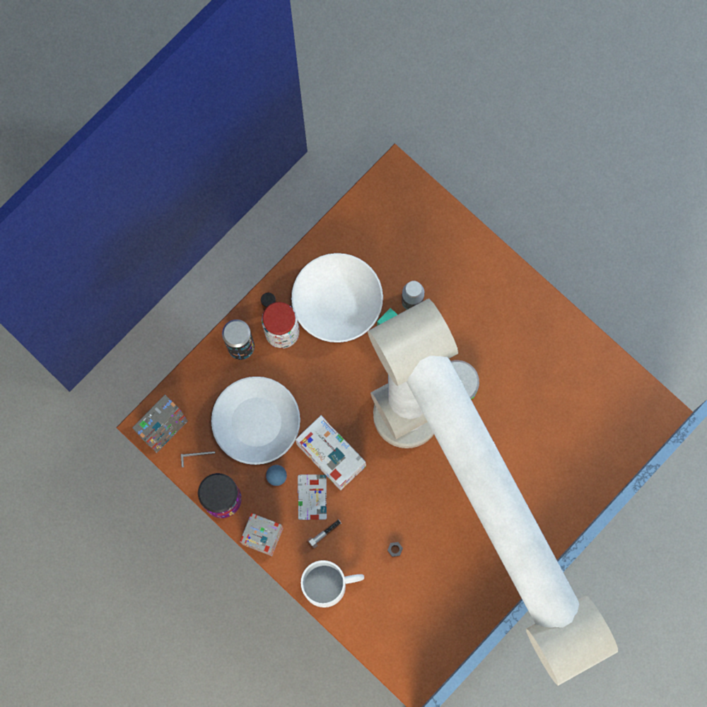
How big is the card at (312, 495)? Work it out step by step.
Physical span ≈ 8.4 cm
Edge pixels: (312, 475), (312, 519)
Span in pixels = 519 − 475 = 44 px
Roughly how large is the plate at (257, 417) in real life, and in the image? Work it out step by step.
Physical span ≈ 16.8 cm
Edge pixels: (224, 451), (286, 389)
Span in pixels = √((286 − 224)² + (451 − 389)²) = 88 px
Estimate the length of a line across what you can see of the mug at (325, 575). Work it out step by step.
Physical span ≈ 8.3 cm
Edge pixels: (313, 562), (342, 594)
Span in pixels = √((342 − 313)² + (594 − 562)²) = 43 px
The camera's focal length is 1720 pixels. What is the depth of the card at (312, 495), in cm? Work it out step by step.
Depth = focal length × physical span / span in pixels = 1720 × 8.4 / 44 = 328.4 cm
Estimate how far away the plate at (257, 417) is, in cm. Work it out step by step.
Depth = focal length × physical span / span in pixels = 1720 × 16.8 / 88 = 328.4 cm
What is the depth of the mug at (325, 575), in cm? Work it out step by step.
Depth = focal length × physical span / span in pixels = 1720 × 8.3 / 43 = 332.0 cm
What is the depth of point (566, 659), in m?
2.61
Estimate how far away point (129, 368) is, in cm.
405.1
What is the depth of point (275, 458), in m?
3.29
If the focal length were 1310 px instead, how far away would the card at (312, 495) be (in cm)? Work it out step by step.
Depth = focal length × physical span / span in pixels = 1310 × 8.4 / 44 = 250.1 cm
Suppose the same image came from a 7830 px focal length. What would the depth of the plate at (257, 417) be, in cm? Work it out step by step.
Depth = focal length × physical span / span in pixels = 7830 × 16.8 / 88 = 1494.8 cm
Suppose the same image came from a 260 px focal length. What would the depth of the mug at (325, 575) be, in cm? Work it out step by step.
Depth = focal length × physical span / span in pixels = 260 × 8.3 / 43 = 50.2 cm
